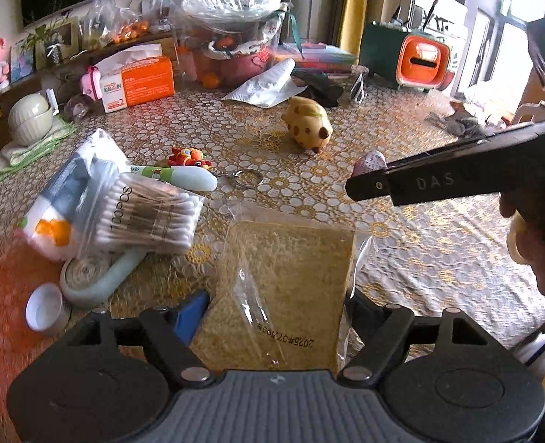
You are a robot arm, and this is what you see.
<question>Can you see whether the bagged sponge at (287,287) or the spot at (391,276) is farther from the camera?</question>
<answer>spot at (391,276)</answer>
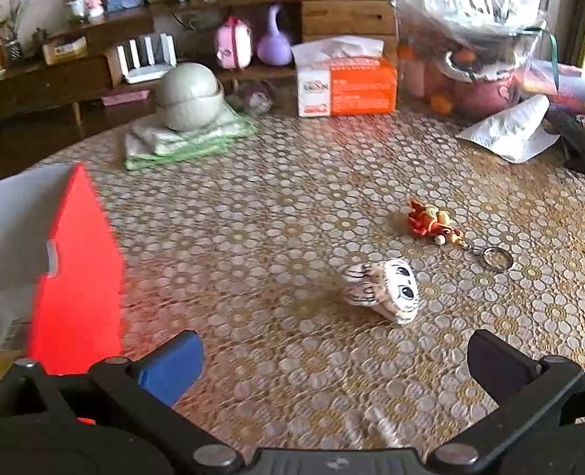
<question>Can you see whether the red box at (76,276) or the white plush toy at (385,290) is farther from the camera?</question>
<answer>white plush toy</answer>
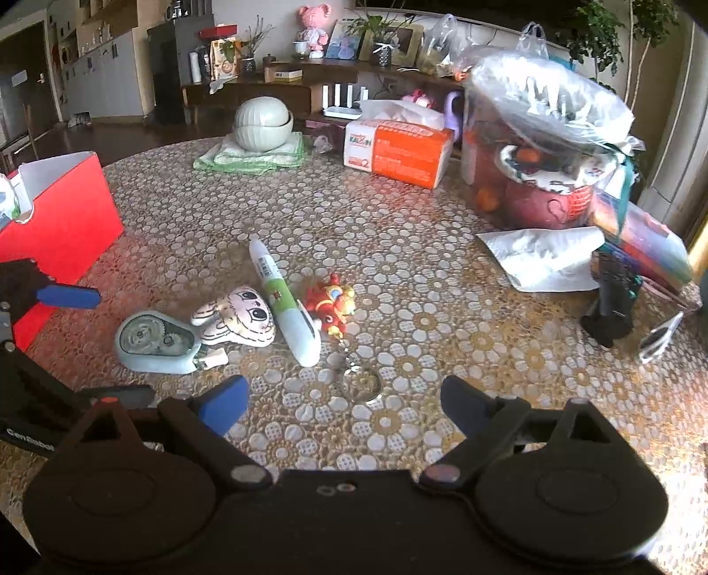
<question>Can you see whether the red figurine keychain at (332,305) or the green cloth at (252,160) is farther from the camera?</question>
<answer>green cloth</answer>
